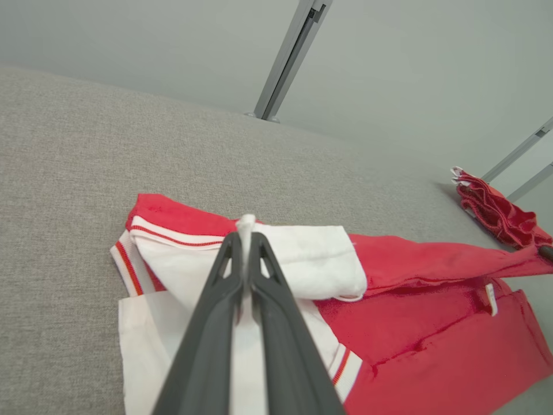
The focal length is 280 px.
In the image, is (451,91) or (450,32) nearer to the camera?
(450,32)

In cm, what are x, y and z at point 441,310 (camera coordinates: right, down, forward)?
(15.1, 9.5, 27.6)

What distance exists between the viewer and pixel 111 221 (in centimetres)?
19.2

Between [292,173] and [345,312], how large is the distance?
0.544ft

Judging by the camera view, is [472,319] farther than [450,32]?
No

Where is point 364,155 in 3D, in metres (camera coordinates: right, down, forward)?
(0.141, -0.084, 0.474)

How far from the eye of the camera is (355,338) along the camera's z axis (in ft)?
0.70

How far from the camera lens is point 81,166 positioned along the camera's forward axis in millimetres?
214

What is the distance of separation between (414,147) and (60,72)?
0.98 meters

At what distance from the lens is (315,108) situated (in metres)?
0.76

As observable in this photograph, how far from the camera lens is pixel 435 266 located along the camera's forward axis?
270 mm

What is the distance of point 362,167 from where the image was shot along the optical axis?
433 mm

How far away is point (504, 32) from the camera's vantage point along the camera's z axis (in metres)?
0.71

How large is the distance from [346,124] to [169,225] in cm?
73.6

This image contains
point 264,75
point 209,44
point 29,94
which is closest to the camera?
point 29,94

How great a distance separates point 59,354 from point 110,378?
0.093ft

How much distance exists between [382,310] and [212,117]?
28.5cm

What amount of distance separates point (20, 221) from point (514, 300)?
1.566 ft

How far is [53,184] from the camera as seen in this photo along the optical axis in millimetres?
192

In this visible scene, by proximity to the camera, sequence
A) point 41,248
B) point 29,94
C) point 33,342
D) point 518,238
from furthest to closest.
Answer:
point 518,238 → point 29,94 → point 41,248 → point 33,342

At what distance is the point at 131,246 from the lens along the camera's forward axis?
0.583 ft

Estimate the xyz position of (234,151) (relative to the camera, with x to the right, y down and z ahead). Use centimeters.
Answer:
(-4.8, -6.2, 31.6)

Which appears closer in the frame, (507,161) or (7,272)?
(7,272)
